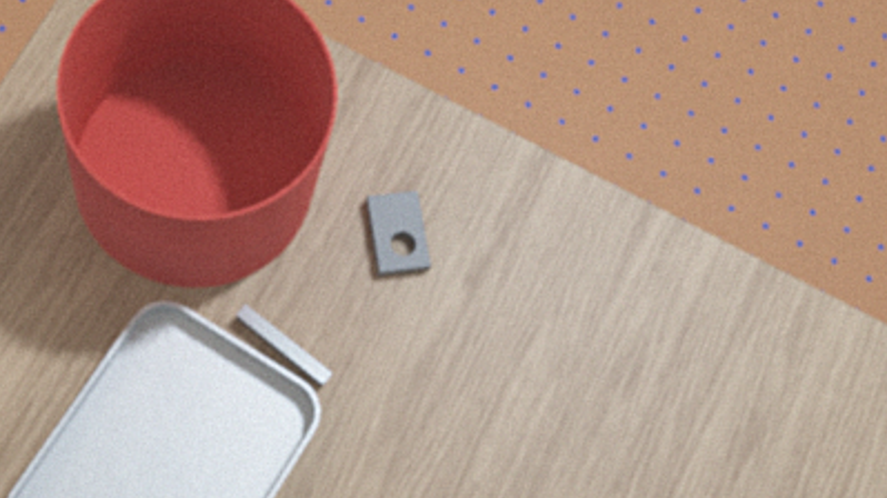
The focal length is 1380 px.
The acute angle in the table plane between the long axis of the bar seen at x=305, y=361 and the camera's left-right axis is 37°.
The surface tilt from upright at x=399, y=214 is 90°.
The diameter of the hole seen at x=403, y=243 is 0.8 inches.
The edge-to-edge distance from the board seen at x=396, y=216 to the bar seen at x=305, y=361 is 3.3 inches.
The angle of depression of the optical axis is 69°.
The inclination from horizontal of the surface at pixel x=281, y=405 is 0°.
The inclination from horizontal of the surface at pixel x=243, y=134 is 0°.
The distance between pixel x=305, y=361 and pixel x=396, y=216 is 5.2 inches.
